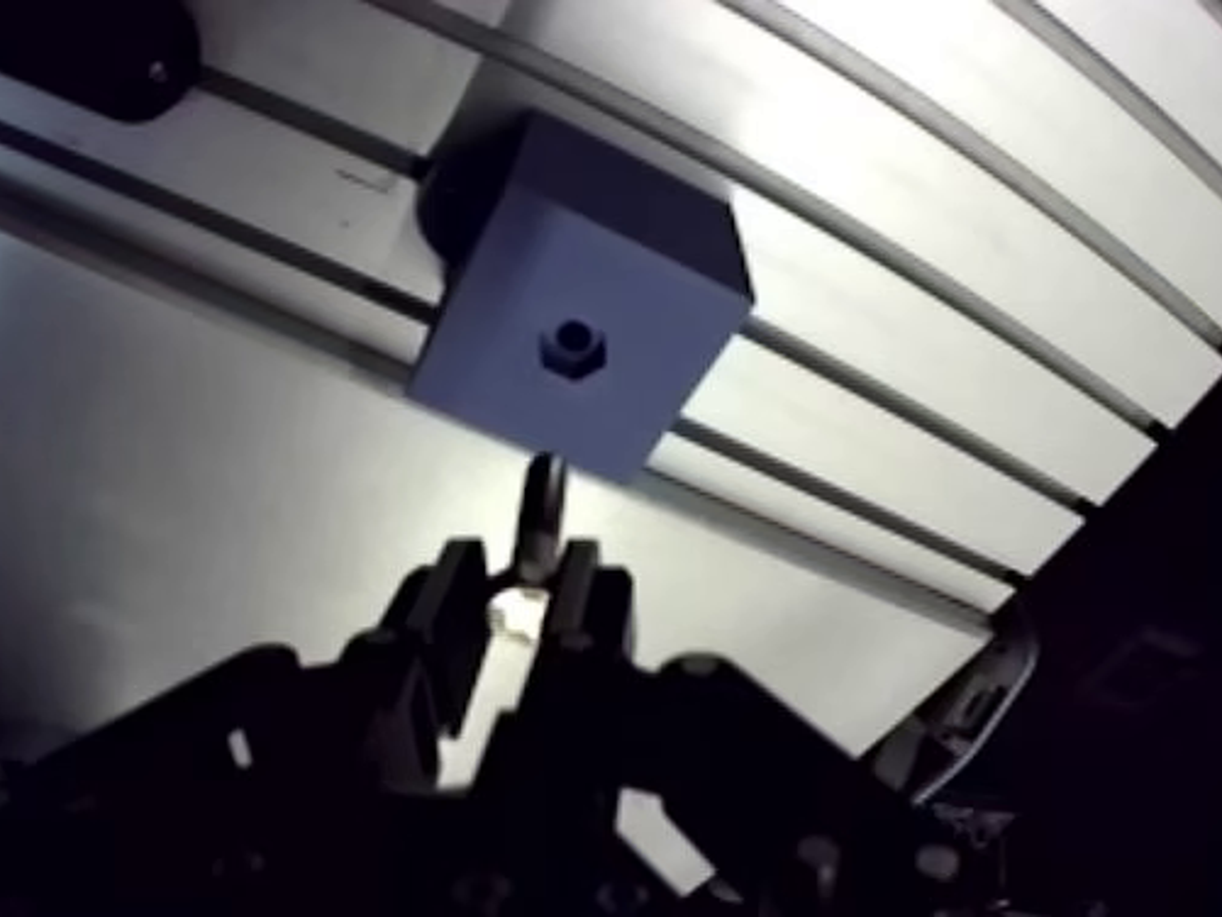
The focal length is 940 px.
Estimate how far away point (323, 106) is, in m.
0.271
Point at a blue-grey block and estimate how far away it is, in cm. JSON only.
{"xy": [589, 247], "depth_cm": 23.8}
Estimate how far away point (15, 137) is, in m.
0.262
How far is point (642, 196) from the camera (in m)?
0.265
